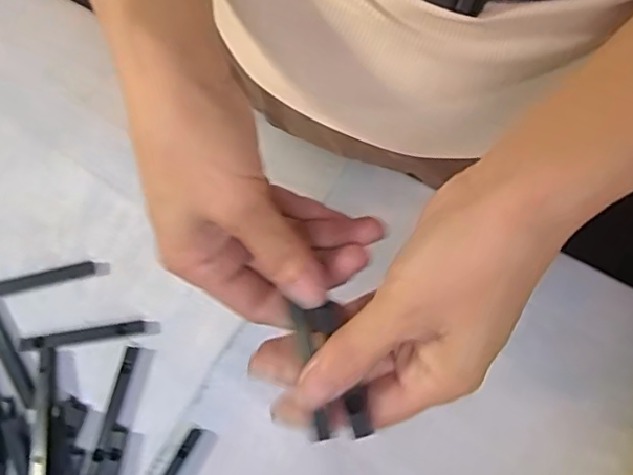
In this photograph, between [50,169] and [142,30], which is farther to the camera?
[50,169]

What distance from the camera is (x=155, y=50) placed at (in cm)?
22.3

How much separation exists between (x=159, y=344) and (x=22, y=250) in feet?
0.37

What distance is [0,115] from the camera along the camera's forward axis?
1.378 ft

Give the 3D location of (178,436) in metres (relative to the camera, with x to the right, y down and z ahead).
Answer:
(-0.084, 0.119, 0.366)

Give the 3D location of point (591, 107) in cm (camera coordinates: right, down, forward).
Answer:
(9.7, -4.6, 21.2)

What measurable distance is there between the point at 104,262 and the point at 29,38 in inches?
7.36

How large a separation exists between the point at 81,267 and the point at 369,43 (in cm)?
23.9

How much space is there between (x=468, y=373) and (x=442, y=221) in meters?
0.06

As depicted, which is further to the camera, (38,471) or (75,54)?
(75,54)

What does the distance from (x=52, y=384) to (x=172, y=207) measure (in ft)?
0.64

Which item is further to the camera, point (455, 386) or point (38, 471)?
point (38, 471)

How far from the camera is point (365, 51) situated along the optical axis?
0.28 m

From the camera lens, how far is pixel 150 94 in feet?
0.73

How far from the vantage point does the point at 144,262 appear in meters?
0.39

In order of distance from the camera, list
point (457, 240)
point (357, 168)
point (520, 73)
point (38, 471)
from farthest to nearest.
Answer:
point (357, 168) > point (38, 471) > point (520, 73) > point (457, 240)

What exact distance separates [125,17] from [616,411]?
36.3 centimetres

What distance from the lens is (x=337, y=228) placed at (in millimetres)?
265

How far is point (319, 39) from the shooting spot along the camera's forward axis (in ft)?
0.94

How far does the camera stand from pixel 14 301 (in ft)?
1.24

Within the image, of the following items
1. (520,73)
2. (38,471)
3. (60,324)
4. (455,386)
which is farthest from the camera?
(60,324)

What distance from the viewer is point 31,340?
36.6 centimetres

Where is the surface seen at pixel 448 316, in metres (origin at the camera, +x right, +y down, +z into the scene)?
(0.046, 0.027, 0.215)
